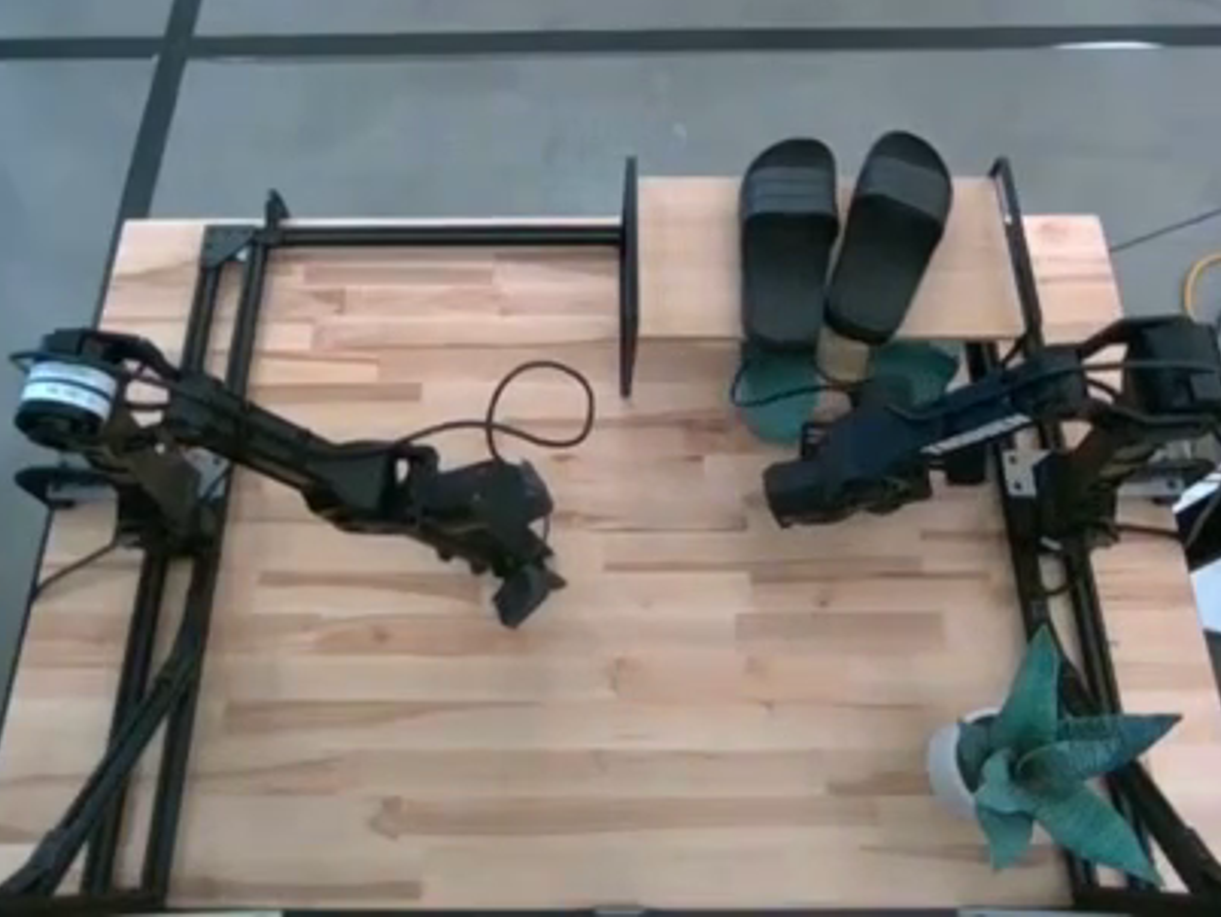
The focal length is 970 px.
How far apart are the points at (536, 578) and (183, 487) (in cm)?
34.1
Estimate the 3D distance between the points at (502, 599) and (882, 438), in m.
0.373
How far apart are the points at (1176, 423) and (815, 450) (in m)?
0.384
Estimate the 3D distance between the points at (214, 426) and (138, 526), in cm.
26.3
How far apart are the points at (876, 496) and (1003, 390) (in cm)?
15.0
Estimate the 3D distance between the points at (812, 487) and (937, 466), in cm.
16.5
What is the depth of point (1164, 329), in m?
0.688
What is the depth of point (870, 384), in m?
0.958
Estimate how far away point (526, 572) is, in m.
0.901
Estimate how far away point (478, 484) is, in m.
0.832
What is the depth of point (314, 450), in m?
0.796
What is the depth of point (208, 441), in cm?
70.7
